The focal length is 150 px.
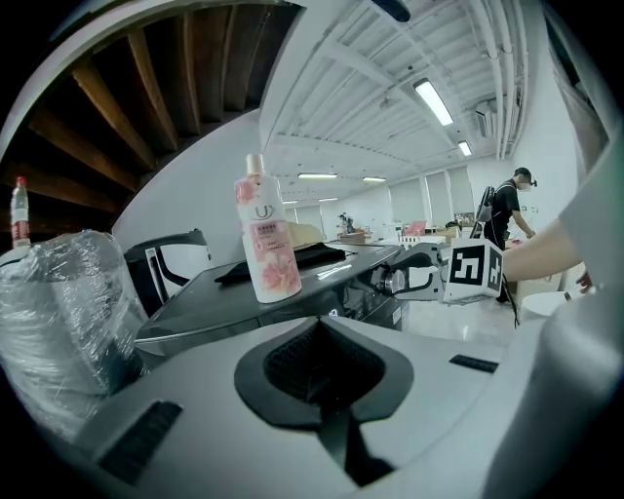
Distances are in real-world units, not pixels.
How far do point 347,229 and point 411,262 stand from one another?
496.0 centimetres

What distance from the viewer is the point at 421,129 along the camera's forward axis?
2.02m

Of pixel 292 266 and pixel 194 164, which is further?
pixel 194 164

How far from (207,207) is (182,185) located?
324mm

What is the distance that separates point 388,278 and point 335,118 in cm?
262.7

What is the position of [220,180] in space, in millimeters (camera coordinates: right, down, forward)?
(-931, -673, 1266)

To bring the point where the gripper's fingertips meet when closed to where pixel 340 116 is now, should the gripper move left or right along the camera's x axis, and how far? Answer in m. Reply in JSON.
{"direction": "right", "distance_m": 0.414}

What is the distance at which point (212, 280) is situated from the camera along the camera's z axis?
393mm

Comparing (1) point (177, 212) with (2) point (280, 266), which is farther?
(1) point (177, 212)

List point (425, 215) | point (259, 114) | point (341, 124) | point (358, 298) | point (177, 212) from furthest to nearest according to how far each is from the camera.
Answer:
point (425, 215) → point (341, 124) → point (259, 114) → point (177, 212) → point (358, 298)

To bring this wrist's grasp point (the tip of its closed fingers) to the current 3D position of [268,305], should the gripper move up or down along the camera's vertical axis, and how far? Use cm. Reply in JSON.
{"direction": "down", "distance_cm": 2.6}

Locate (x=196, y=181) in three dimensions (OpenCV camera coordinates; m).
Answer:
(-1.126, -0.635, 1.130)

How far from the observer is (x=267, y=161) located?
2.89m

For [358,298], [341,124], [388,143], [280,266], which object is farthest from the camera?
[388,143]

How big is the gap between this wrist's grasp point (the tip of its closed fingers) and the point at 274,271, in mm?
106

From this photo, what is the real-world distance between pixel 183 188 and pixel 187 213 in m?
0.25

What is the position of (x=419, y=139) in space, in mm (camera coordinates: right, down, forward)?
(2386, -2426, 2438)

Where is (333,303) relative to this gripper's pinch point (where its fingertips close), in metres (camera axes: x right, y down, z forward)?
(0.024, 0.035, 0.113)

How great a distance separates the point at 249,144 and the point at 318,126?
135.1cm

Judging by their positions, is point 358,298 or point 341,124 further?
point 341,124

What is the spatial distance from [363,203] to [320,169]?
2252 mm

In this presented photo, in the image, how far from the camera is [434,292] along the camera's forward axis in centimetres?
21.1

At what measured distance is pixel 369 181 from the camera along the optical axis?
15.601ft

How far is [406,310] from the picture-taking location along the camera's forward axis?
371mm

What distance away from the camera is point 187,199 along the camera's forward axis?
3.642ft

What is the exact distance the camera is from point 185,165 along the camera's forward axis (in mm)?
1036

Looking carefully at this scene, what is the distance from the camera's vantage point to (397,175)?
182.07 inches
